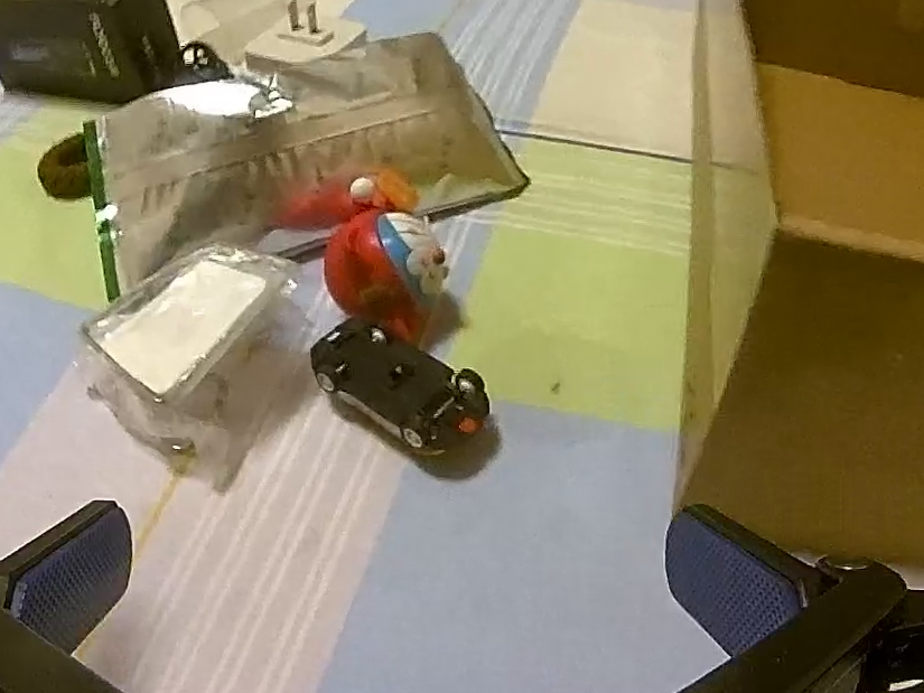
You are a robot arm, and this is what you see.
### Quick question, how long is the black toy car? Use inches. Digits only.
2.6

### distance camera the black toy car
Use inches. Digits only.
11.3

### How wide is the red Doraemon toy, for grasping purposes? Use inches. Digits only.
1.8

